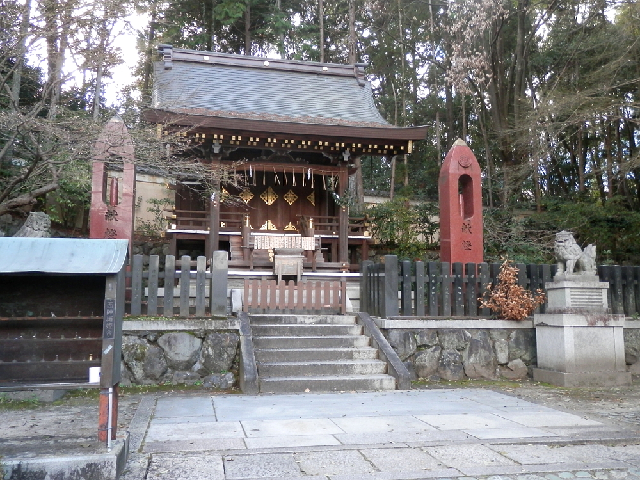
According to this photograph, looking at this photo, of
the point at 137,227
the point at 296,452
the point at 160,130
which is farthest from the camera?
the point at 137,227

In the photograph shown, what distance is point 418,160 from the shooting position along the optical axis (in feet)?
91.4

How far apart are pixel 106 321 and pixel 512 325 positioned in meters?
6.75

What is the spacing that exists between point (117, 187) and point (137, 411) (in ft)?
17.6

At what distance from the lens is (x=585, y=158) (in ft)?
79.6

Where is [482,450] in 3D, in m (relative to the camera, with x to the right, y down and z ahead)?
(1.38, 1.79, 4.47)

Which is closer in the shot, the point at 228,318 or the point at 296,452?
the point at 296,452

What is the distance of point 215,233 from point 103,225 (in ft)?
14.5

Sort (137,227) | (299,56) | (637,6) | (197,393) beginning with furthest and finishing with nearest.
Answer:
(299,56)
(137,227)
(637,6)
(197,393)

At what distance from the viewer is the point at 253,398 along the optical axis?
21.7ft

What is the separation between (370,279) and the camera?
951 centimetres

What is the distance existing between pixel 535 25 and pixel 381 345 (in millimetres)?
16751

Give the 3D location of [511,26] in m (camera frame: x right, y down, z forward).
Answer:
(8.64, -9.62, 23.62)

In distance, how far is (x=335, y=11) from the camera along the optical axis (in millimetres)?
26391

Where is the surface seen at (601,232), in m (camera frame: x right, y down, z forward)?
(9.34, -0.27, 17.41)

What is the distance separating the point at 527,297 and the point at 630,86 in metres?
12.7

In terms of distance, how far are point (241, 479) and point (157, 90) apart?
13929mm

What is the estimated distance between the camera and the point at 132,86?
11.2 metres

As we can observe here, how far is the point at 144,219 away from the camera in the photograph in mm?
18797

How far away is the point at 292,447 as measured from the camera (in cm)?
445

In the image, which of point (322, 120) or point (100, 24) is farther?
point (322, 120)

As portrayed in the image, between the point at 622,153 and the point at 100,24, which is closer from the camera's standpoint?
the point at 100,24

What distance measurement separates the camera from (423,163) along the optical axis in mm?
27500
